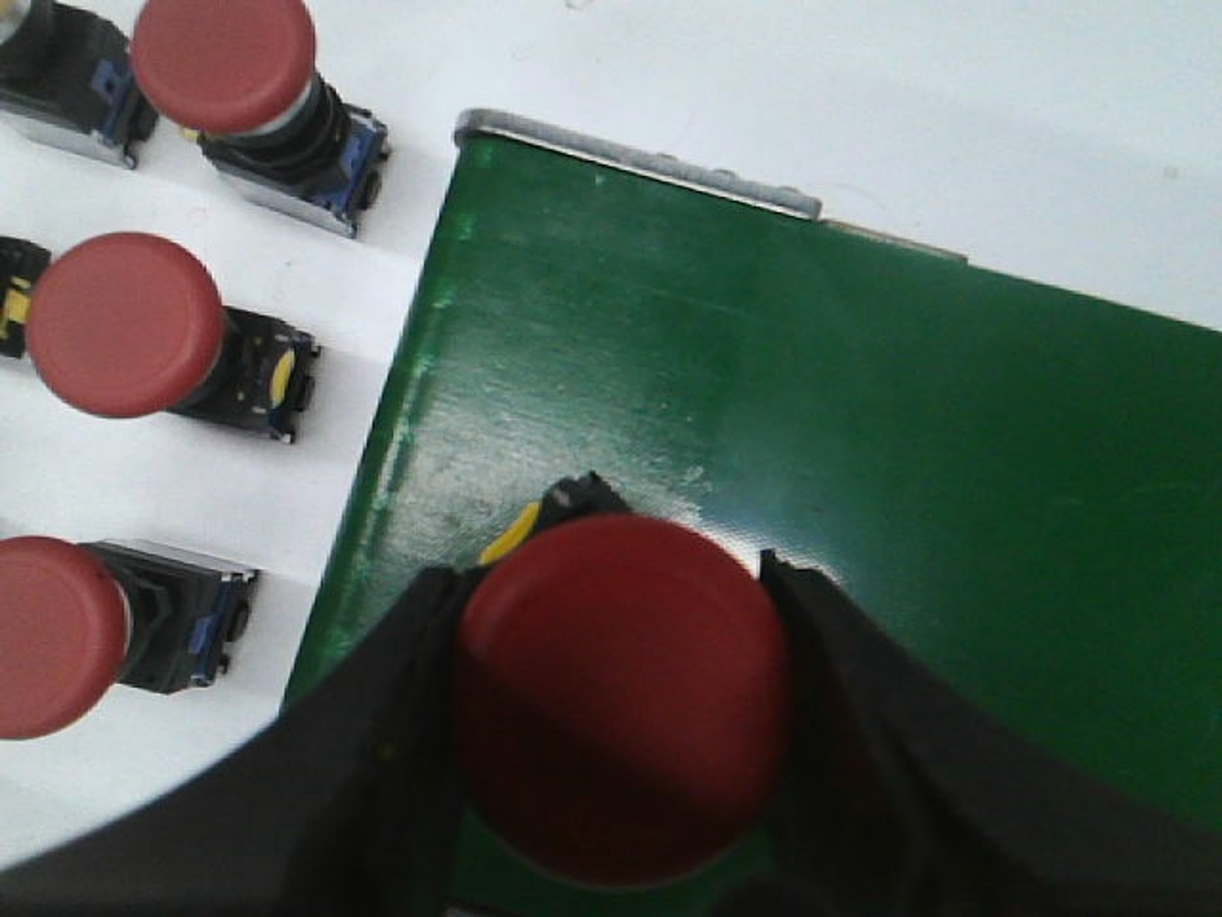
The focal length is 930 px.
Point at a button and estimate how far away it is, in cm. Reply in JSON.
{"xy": [62, 602], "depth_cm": 17.8}
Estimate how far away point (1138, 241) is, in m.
0.27
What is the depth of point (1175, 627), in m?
0.19
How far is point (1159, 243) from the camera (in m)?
0.27
